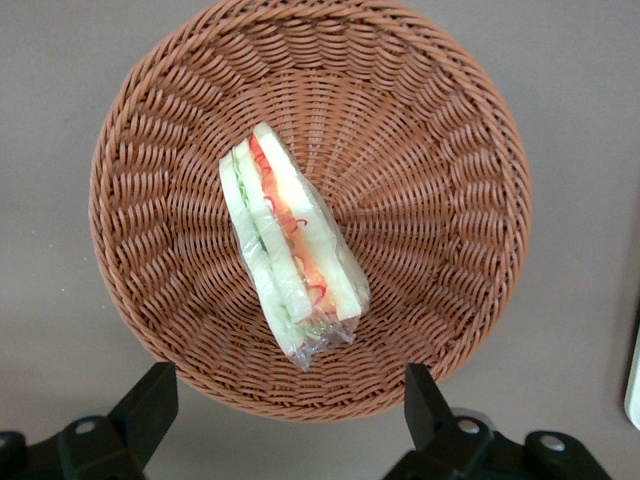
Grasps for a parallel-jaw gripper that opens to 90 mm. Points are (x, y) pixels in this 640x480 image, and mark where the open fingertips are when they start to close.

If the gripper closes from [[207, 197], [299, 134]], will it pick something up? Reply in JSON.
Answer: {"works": false, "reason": "off_balance"}

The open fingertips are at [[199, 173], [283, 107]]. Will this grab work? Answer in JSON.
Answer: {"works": false, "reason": "slips"}

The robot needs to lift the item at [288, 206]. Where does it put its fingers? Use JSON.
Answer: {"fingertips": [[247, 294], [347, 231]]}

